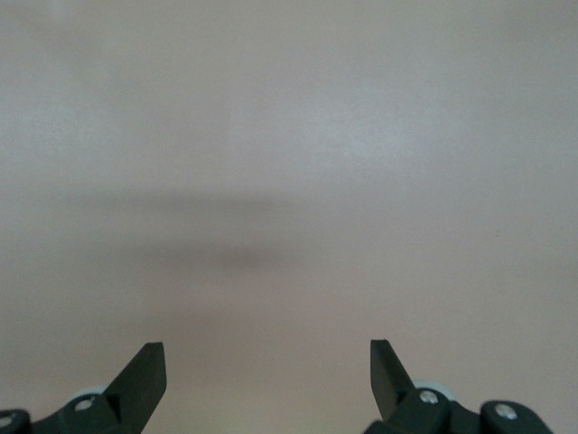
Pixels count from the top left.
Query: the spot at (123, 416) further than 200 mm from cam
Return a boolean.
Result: False
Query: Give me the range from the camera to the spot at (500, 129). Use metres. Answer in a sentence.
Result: The distance between the lens and the spot at (500, 129) is 0.570 m.
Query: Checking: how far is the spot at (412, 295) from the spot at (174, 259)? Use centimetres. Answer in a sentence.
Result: The direct distance between the spot at (412, 295) and the spot at (174, 259) works out to 42.4 cm.
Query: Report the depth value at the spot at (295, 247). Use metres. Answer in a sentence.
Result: In this image, the depth of the spot at (295, 247) is roughly 0.609 m.
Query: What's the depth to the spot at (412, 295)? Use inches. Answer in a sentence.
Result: The depth of the spot at (412, 295) is 24.3 in.
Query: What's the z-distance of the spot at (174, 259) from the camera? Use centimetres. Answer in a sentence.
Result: The spot at (174, 259) is at a depth of 61.4 cm.
